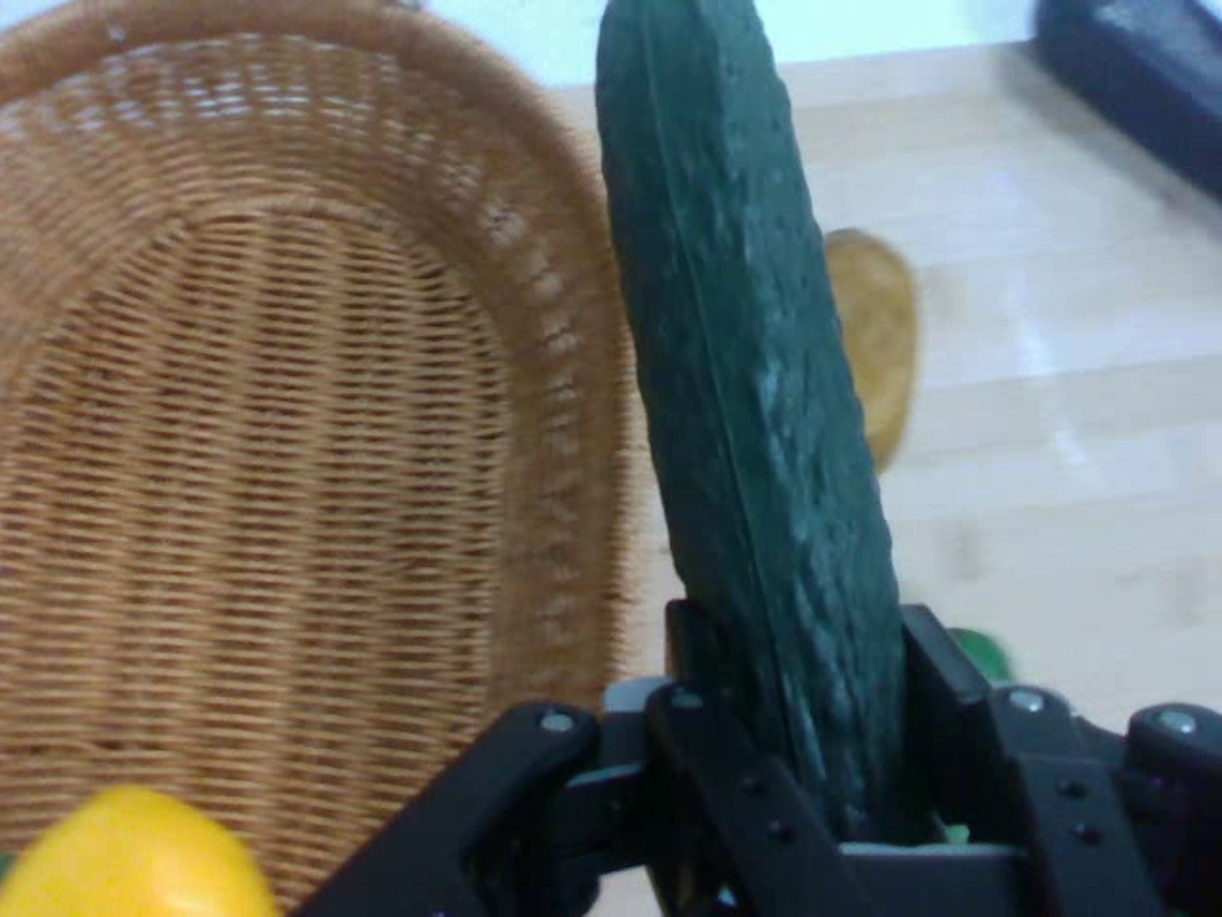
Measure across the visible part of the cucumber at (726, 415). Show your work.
Real size ≈ 2.9 cm
Edges: (650, 433), (851, 388)
Apparent size = √((851 - 650)² + (433 - 388)²) = 206 px
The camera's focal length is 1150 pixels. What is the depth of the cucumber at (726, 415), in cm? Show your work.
Distance from the camera = focal length × real size / apparent size = 1150 × 2.9 / 206 = 16.2 cm
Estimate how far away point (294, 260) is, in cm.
42.6
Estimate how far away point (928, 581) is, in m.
0.404
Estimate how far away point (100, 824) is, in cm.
31.3
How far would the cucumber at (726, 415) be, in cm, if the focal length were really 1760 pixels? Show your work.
Distance from the camera = focal length × real size / apparent size = 1760 × 2.9 / 206 = 24.8 cm
